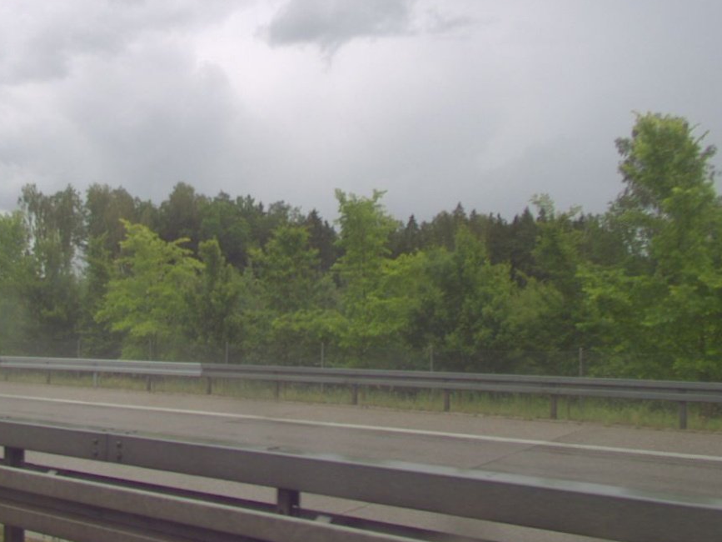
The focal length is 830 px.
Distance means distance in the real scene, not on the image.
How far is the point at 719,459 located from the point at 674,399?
128 inches

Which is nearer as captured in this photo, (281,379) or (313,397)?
(281,379)

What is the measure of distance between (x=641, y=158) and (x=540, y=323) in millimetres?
3838

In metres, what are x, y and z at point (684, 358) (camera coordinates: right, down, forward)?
(6.28, 1.73, 18.41)

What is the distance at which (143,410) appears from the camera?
1657cm

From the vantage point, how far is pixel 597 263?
1932 cm

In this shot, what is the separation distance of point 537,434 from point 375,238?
31.7 feet

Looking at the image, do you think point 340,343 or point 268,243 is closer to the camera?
point 340,343

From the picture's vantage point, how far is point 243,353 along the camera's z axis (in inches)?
933

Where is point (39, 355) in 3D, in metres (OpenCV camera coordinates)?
(-10.88, 2.79, 26.82)

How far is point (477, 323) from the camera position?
19.9 m

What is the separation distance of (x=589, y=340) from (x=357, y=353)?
18.1ft

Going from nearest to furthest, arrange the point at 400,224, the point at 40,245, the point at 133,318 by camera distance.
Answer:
the point at 400,224, the point at 133,318, the point at 40,245

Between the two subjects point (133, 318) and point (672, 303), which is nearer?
point (672, 303)

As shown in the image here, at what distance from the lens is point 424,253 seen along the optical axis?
2076 cm

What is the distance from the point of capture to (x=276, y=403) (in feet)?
59.4

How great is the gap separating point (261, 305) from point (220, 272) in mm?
1694

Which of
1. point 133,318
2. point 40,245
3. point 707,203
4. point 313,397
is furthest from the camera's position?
point 40,245

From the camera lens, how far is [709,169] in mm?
18182

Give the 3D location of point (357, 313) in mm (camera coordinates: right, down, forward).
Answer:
(-142, 1076, 21744)

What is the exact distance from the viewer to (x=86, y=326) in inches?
1056

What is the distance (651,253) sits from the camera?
1903 centimetres

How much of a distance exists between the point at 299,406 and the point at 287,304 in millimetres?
5443
